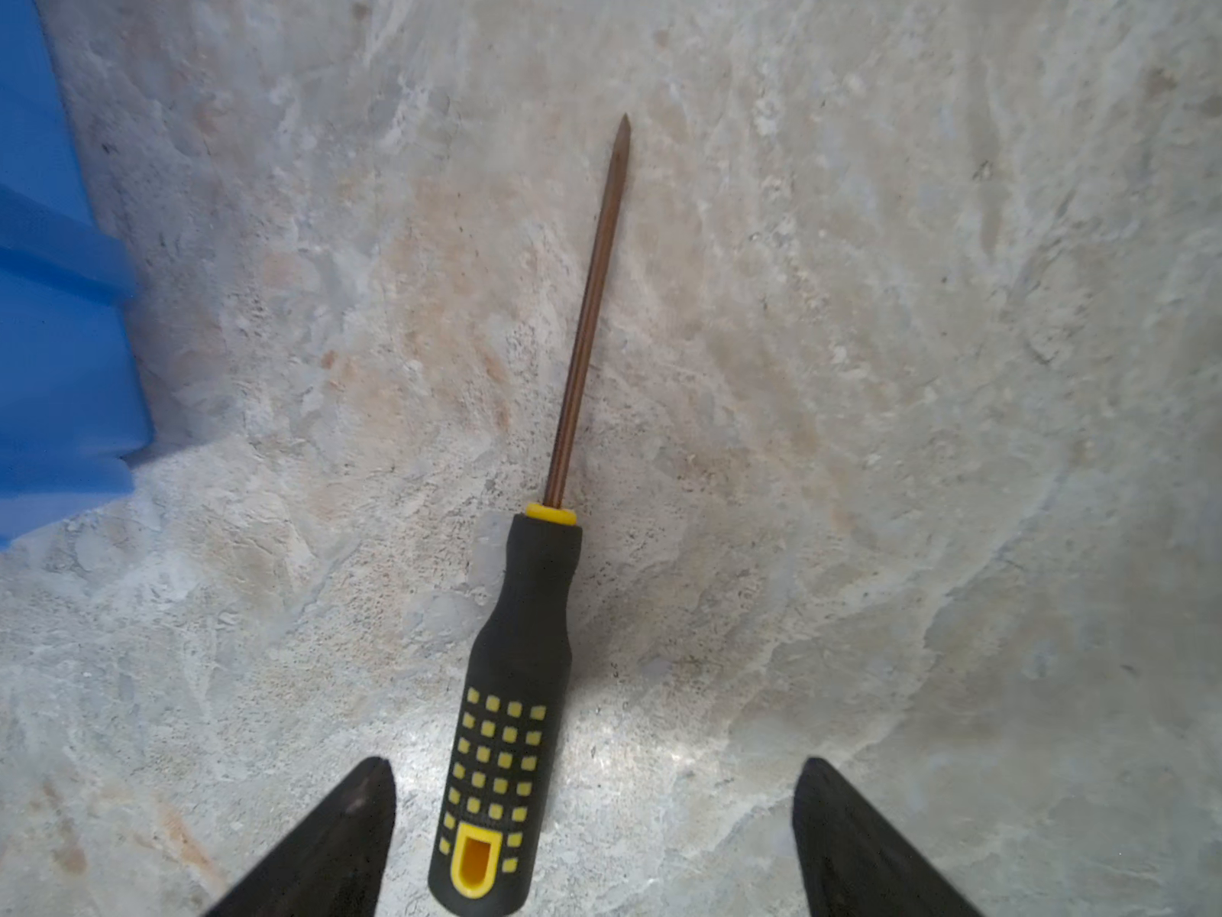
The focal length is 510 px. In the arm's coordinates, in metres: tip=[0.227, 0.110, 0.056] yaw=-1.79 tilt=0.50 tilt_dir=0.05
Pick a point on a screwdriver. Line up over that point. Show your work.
Screwdriver: pixel (512, 704)
Going straight down, the gripper lands at: (621, 680)
Offset right in the image ≈ -0.023 m
Offset up in the image ≈ 0.002 m
Image right, in the arm's axes = (cos(yaw), sin(yaw)) = (cos(-1.79), sin(-1.79)) = (-0.217, -0.976)
Image up, in the arm's axes = (-sin(yaw), cos(yaw)) = (0.976, -0.217)
Move = offset right · image right + offset up · image up = -0.023 · (-0.217, -0.976) + 0.002 · (0.976, -0.217) = (0.007, 0.022) m
Target = tip + move = (0.227, 0.110) + (0.007, 0.022) = (0.234, 0.132) m
Length of the move = √(0.007² + 0.022²) = 0.023 m
Lined up before the move (within 0.02 m)? 0.023 ≥ 0.02, so no
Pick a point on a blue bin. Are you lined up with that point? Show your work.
Blue bin: pixel (12, 412)
Going straight down, the gripper lands at: (621, 680)
Offset right in the image ≈ -0.138 m
Offset up in the image ≈ 0.063 m
Image right, in the arm's axes = (cos(yaw), sin(yaw)) = (cos(-1.79), sin(-1.79)) = (-0.217, -0.976)
Image up, in the arm's axes = (-sin(yaw), cos(yaw)) = (0.976, -0.217)
Move = offset right · image right + offset up · image up = -0.138 · (-0.217, -0.976) + 0.063 · (0.976, -0.217) = (0.091, 0.121) m
Target = tip + move = (0.227, 0.110) + (0.091, 0.121) = (0.318, 0.231) m
Length of the move = √(0.091² + 0.121²) = 0.151 m
Lined up (within 0.02 m)? 0.151 ≥ 0.02, so no
